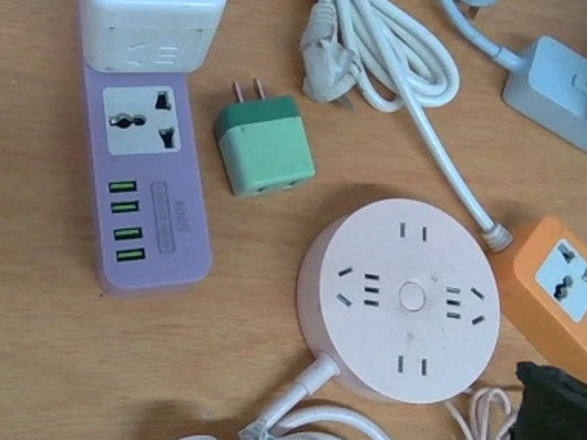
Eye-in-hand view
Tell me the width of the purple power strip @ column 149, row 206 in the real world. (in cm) 4.9 cm
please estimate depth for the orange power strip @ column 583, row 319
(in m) Roughly 0.314 m.
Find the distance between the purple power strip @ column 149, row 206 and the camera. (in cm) Depth: 27.1 cm.
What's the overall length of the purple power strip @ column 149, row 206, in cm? It measures roughly 10.3 cm.
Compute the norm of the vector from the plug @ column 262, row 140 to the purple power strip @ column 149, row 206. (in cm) roughly 6.9 cm
